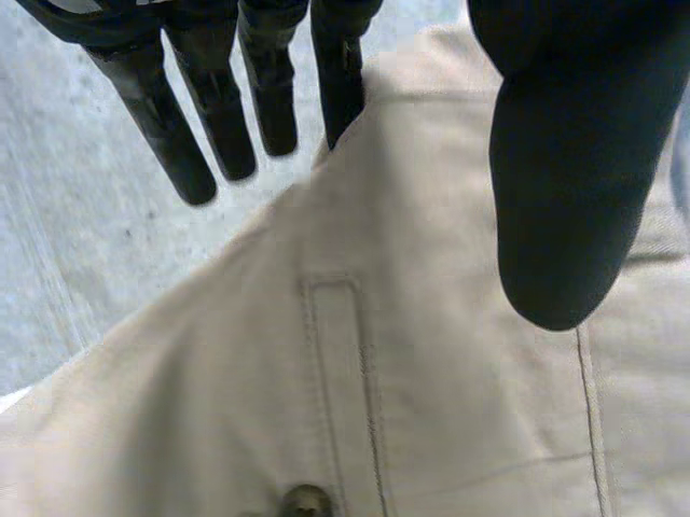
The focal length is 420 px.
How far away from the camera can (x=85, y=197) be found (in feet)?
1.795

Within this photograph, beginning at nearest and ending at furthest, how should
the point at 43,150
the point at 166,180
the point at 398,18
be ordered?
1. the point at 43,150
2. the point at 166,180
3. the point at 398,18

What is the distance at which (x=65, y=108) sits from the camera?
1.744 feet

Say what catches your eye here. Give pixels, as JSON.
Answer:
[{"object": "beige garment", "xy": [431, 408]}]

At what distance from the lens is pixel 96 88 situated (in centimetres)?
55.1

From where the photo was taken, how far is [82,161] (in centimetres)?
54.4

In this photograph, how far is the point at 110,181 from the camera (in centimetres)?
56.4

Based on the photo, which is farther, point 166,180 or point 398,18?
point 398,18

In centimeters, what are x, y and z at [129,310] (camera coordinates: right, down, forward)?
(-29.8, 6.7, 58.1)

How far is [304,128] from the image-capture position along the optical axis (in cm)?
73.9

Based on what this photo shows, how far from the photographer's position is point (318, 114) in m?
0.754

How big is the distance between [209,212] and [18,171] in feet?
0.771

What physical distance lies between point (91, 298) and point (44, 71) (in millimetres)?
289

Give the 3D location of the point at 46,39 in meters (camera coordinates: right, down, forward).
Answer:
(-0.370, -0.276, 0.519)

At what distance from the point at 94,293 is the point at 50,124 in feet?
0.719

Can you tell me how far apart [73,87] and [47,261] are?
224 millimetres

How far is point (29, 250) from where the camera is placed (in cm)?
51.3
